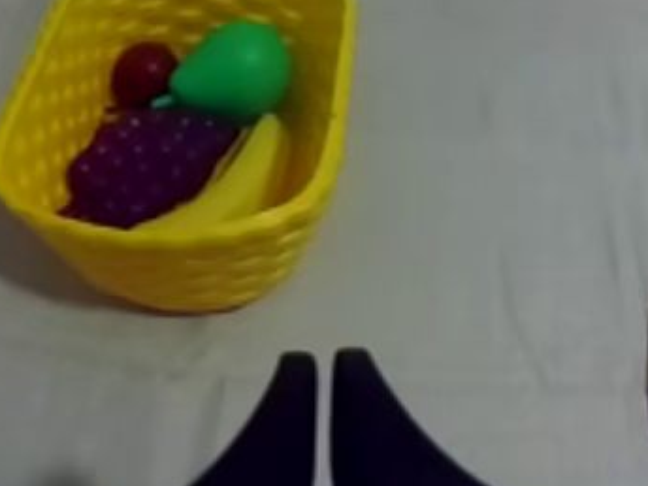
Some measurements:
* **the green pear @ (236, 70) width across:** 6.8 centimetres.
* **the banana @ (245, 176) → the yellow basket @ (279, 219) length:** 7.8 centimetres.
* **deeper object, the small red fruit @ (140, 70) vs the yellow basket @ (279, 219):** The small red fruit.
